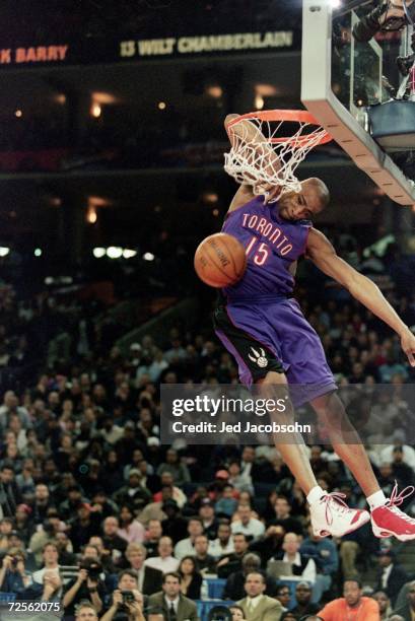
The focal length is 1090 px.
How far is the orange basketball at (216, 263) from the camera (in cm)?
537.1
